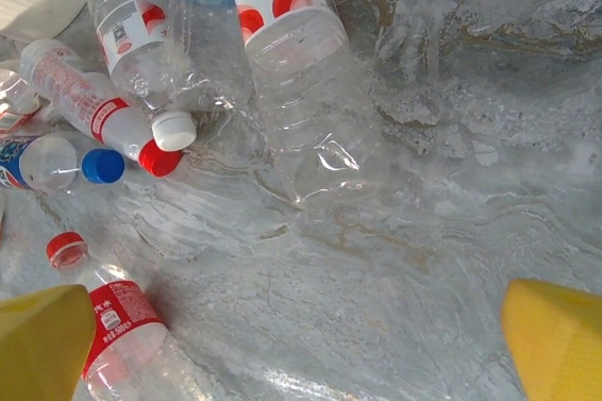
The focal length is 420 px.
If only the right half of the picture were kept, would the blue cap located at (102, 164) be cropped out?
yes
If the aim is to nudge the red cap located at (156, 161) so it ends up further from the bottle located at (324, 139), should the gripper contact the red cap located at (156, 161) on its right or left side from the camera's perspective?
right
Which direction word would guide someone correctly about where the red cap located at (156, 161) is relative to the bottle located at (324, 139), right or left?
left
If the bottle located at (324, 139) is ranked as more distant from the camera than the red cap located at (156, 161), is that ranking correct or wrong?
wrong
